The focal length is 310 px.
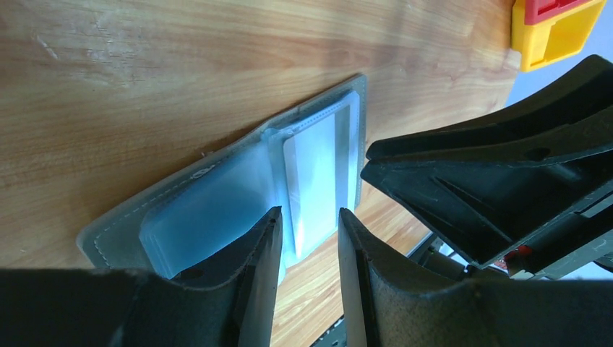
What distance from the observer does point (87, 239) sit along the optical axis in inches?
3.89

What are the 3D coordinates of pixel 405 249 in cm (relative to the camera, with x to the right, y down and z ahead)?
(12.9, 10.1, 43.3)

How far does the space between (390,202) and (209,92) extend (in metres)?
0.24

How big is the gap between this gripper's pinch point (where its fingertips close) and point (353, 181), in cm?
6.4

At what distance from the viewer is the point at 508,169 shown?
0.466ft

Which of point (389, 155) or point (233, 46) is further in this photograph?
point (389, 155)

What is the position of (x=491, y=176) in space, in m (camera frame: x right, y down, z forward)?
(0.085, 0.000, 0.147)

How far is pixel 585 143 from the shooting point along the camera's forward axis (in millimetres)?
119

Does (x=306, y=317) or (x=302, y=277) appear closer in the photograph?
(x=302, y=277)

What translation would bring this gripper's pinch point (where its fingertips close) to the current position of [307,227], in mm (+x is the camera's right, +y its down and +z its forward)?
(-1, 12, 32)

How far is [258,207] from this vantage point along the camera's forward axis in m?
0.14

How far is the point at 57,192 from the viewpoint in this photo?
0.09 meters

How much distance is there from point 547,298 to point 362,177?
5.54 inches

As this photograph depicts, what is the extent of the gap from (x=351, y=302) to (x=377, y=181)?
8.6cm

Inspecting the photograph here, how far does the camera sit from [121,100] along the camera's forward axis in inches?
3.69

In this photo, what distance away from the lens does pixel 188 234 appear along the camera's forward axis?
113 mm

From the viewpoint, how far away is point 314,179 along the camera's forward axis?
16.9 cm

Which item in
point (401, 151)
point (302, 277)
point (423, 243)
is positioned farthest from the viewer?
point (423, 243)

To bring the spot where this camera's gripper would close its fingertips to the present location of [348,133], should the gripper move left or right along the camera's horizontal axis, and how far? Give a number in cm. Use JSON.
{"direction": "right", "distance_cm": 2.2}

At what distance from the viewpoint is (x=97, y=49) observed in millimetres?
84

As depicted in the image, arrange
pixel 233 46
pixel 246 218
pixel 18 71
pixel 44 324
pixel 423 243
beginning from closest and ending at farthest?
1. pixel 44 324
2. pixel 18 71
3. pixel 233 46
4. pixel 246 218
5. pixel 423 243

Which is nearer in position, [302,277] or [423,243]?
[302,277]

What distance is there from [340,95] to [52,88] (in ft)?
0.41

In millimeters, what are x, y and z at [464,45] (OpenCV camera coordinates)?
(146, -127, 298)

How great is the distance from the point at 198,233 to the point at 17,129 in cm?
6.0

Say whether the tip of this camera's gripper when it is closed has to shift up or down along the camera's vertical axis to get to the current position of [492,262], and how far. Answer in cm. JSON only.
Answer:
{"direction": "down", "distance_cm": 2.6}

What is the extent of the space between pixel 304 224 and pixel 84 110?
0.389 ft
